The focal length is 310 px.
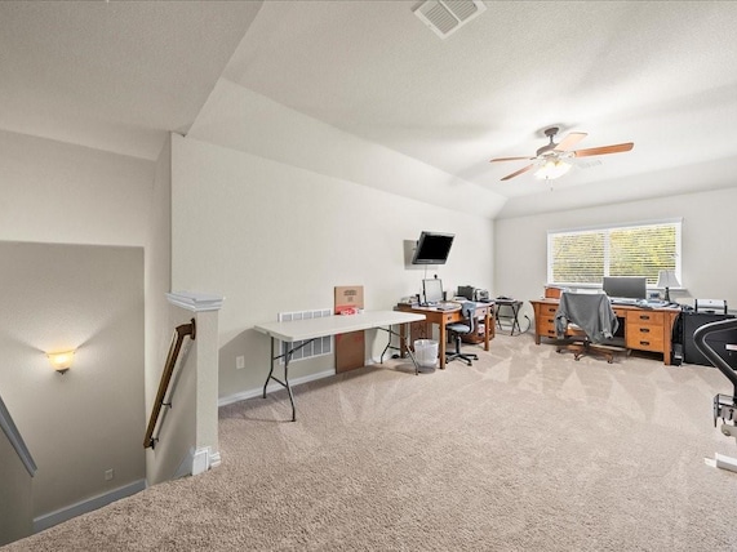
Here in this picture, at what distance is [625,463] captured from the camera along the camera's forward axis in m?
2.00

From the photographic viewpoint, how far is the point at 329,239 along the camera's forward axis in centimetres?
383

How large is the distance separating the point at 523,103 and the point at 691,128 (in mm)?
2047

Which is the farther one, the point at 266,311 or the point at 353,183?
the point at 353,183

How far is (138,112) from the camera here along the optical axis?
97.9 inches

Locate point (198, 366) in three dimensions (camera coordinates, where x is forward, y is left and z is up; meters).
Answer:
(1.96, 1.06, -0.57)

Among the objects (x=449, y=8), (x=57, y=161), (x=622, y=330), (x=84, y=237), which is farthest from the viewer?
(x=622, y=330)

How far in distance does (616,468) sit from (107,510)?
2940 mm

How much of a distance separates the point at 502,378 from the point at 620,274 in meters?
3.35

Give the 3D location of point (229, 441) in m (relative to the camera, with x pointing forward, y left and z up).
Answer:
(2.32, 1.02, -1.22)

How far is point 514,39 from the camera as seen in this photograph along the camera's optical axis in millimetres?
2032

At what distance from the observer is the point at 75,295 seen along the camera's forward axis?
384 cm

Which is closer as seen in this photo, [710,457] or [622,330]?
[710,457]

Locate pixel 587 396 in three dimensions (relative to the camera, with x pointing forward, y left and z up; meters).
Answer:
(3.06, -2.14, -1.17)

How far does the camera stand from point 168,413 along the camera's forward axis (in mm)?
2800

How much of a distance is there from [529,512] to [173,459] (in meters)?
2.53

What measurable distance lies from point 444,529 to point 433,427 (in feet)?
3.25

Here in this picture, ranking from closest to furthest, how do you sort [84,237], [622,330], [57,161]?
[57,161], [84,237], [622,330]

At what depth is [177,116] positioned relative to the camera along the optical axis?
2.56 meters

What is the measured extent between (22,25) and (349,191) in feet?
9.34

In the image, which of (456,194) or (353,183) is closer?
(353,183)

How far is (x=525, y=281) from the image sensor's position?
20.6ft

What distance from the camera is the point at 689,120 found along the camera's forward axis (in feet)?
10.2
